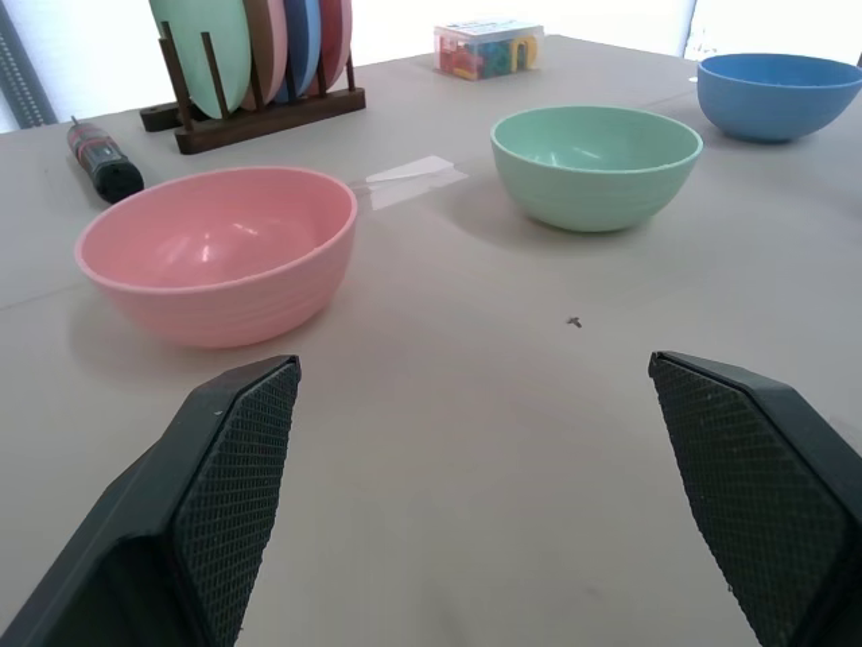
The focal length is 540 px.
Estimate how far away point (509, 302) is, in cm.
30.1
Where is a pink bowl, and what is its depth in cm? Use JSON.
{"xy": [216, 254], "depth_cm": 33.5}
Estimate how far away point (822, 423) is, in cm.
6.7
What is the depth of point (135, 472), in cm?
6.3
